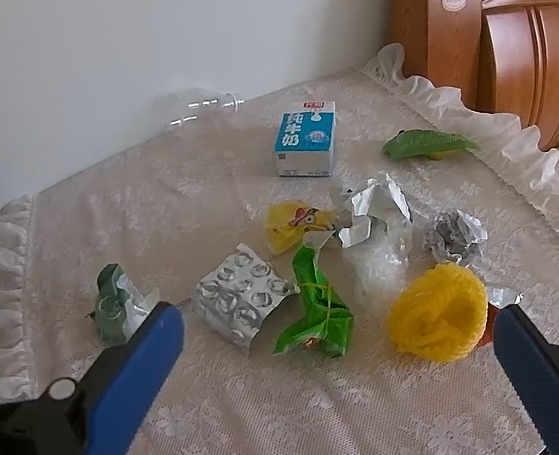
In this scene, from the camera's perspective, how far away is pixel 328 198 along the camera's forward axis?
1.372ft

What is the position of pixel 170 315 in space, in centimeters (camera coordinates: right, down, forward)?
(-3.3, 2.6, 11.0)

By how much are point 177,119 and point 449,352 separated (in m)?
0.48

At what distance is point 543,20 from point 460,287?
2.253ft

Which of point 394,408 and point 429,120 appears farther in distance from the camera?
point 429,120

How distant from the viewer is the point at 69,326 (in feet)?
1.15

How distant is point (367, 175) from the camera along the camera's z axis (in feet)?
1.42

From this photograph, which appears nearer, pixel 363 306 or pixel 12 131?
pixel 363 306

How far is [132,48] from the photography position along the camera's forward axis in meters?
0.45

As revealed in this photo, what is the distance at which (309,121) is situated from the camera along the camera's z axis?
44.7 cm

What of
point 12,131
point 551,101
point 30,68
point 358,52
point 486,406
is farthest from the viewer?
point 551,101

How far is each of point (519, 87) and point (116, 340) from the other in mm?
767

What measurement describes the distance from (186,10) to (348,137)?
0.28 m

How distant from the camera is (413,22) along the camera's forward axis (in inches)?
19.71

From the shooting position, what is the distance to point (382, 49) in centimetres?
57.3

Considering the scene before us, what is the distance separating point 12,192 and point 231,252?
38.8 centimetres

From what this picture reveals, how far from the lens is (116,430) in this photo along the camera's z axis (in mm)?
75

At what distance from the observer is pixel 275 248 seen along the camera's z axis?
371 mm

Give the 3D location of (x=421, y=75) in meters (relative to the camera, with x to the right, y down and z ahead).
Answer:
(0.223, -0.244, 0.546)

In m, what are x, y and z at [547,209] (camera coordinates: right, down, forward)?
(0.301, -0.018, 0.355)

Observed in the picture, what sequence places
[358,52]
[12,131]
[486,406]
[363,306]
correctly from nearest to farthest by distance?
[486,406]
[363,306]
[12,131]
[358,52]

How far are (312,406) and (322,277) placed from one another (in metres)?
0.11

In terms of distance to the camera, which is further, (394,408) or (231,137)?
(231,137)
